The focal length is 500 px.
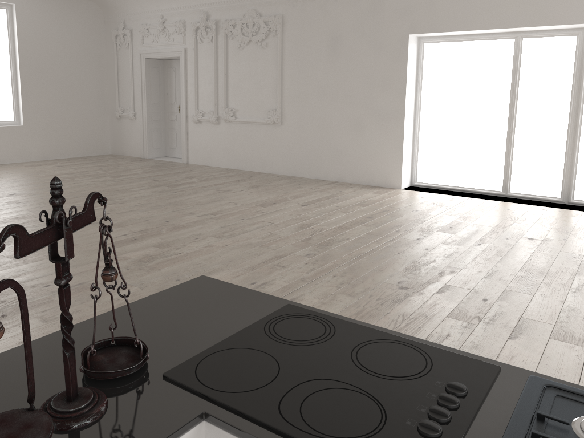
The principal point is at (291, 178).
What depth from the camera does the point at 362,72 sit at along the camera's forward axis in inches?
349

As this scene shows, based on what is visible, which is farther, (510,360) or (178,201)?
(178,201)

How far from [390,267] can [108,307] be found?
2.46 m

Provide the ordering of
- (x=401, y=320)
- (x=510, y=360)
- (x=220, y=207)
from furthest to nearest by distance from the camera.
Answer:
(x=220, y=207), (x=401, y=320), (x=510, y=360)

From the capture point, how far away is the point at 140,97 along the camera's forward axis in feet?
40.2

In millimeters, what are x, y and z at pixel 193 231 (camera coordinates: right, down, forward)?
(-1134, 603, 5777)

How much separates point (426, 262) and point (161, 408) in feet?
13.4

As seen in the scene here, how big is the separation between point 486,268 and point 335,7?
5924 mm

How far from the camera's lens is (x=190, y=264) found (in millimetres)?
4618

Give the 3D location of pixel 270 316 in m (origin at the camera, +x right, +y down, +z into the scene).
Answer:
(-0.06, 0.40, 1.47)

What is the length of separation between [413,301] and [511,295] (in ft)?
2.74

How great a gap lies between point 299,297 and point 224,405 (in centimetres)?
289

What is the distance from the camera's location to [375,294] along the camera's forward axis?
3.99 metres

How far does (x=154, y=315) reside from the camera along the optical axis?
1.48 meters

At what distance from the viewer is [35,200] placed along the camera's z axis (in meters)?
7.32

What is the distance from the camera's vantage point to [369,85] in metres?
8.82

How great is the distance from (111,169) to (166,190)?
9.61 ft

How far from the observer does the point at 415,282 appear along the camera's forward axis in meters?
4.26

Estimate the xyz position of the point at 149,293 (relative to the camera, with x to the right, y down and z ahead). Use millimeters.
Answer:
(-1111, 896, 3937)

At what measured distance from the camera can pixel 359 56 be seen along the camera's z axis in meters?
8.86

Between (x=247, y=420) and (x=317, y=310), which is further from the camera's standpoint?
(x=317, y=310)

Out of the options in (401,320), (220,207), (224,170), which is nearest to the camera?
(401,320)
